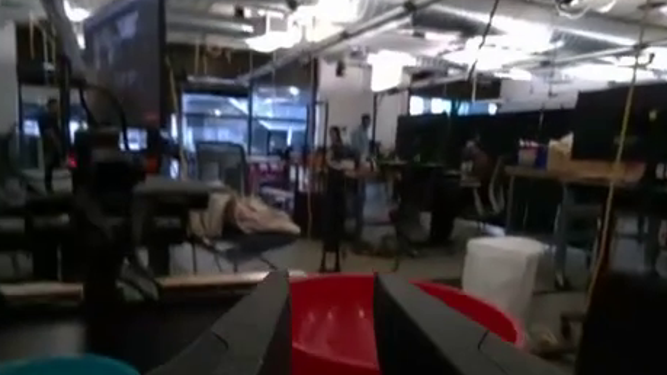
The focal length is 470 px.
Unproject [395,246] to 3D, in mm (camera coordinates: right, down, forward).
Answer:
(549, 535, 4329)

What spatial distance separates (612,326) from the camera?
81.71 inches

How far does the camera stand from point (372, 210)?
446.9 centimetres

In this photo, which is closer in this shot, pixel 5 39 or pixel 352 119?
pixel 5 39

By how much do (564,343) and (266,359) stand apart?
9.554ft

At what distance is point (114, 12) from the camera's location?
1224 millimetres

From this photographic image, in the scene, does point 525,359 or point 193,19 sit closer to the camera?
point 525,359

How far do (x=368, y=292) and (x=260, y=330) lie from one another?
1.633 feet

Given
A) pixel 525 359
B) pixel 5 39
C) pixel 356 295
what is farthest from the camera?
pixel 5 39

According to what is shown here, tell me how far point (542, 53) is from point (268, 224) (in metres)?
3.768

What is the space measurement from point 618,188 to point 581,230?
1568 millimetres

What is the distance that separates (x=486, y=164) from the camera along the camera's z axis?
175.84 inches

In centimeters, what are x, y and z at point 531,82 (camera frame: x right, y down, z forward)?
(199.7, -107.0, 510.5)

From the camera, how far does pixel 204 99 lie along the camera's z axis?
510.1cm

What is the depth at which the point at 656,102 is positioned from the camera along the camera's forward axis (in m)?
2.219

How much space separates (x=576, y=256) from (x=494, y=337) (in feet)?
14.125

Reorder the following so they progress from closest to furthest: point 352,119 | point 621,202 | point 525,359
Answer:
point 525,359
point 621,202
point 352,119

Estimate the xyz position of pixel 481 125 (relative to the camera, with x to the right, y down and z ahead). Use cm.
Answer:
(132.3, -55.3, 446.8)

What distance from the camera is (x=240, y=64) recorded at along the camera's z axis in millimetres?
5292

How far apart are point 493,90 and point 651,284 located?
133.81 inches

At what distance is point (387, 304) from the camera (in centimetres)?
9.3

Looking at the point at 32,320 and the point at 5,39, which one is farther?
the point at 5,39

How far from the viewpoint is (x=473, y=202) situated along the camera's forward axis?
452.2cm
